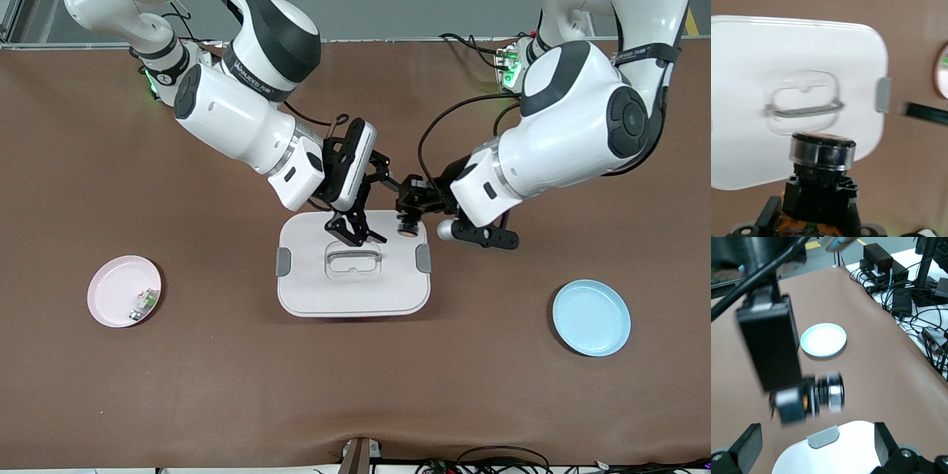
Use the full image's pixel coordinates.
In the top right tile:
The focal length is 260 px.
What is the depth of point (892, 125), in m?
0.71
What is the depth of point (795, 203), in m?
0.12
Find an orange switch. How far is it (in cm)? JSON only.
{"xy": [819, 160], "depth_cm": 12.6}
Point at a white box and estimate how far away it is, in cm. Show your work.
Location: (779, 79)
Endpoints: (780, 19), (780, 180)
Size in the image = 180 - 19 = 161 px
True size ≈ 23.5 cm
Depth = focal length × true size / size in the image = 260 × 23.5 / 161 = 38.0 cm
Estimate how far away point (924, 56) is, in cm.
70.7
